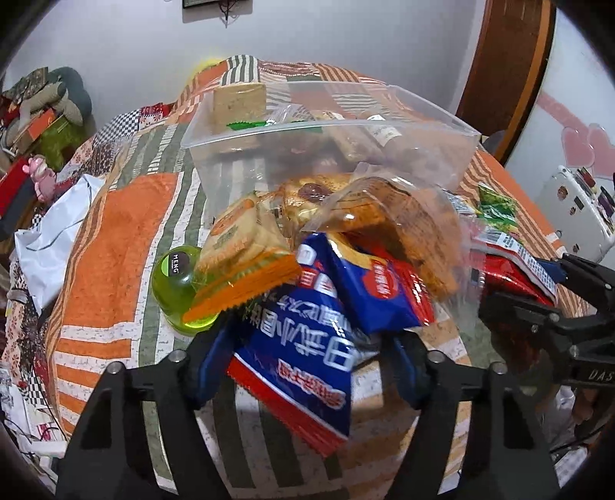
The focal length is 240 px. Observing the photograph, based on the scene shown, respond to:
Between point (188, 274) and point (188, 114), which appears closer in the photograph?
point (188, 274)

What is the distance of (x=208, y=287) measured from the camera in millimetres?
87

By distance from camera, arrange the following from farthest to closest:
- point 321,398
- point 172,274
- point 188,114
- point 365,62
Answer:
1. point 365,62
2. point 188,114
3. point 172,274
4. point 321,398

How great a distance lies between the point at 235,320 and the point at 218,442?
0.066 m

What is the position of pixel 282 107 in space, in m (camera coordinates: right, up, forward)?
(-0.023, 0.126, 0.184)

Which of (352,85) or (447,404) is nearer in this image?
(447,404)

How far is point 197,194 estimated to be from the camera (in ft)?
0.690

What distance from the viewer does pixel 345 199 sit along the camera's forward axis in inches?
3.87

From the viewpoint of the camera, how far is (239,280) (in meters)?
0.081

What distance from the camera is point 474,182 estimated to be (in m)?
0.241

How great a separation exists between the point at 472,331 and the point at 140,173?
0.358 metres

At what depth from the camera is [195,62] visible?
975 mm

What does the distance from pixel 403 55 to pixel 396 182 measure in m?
1.990

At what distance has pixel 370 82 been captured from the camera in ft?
1.934

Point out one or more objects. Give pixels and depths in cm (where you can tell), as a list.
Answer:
- clear bin (331, 146)
- blue packet (300, 346): 7.8 cm

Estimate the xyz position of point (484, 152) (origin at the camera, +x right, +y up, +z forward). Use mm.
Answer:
(307, 168, 301)

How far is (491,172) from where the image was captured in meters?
0.266

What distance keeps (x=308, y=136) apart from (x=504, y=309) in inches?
6.50
